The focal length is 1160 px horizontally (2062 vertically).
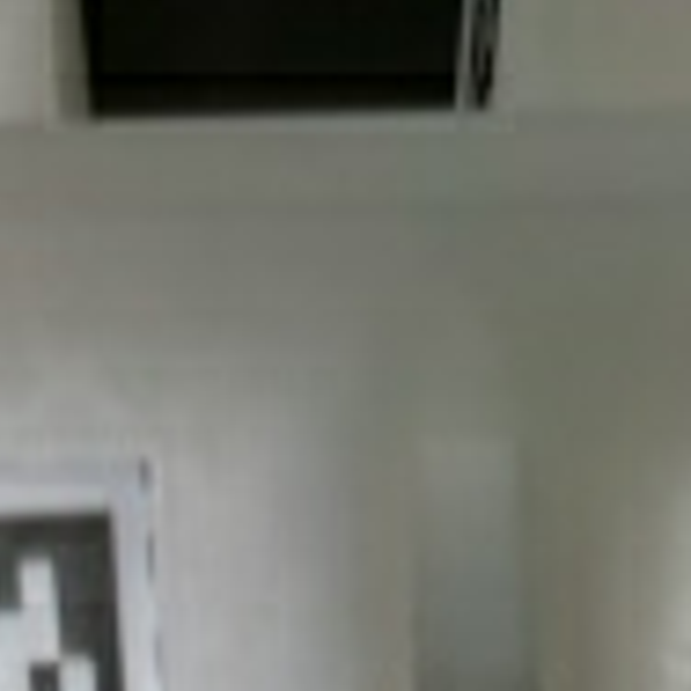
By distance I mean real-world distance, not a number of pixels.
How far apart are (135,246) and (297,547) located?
0.017 m

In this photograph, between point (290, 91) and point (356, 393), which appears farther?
point (290, 91)

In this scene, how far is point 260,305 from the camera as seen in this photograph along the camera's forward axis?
0.264 ft

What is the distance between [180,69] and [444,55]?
0.038m

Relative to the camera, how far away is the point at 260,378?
0.268ft

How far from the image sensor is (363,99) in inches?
6.52

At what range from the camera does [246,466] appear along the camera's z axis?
0.272 ft

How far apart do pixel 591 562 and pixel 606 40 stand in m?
0.060

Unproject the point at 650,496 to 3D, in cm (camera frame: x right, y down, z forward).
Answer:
(2.2, 0.6, 8.3)

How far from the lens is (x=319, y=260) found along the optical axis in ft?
0.261

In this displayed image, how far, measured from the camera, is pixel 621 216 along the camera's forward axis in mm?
78

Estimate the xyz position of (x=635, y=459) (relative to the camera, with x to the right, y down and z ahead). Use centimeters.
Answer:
(2.1, 0.5, 8.2)

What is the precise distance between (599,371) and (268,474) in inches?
0.94

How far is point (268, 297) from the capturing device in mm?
80

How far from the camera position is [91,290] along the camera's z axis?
0.080 m

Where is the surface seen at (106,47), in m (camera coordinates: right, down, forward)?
(-0.033, -0.023, 0.162)

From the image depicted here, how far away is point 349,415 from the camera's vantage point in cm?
8.2
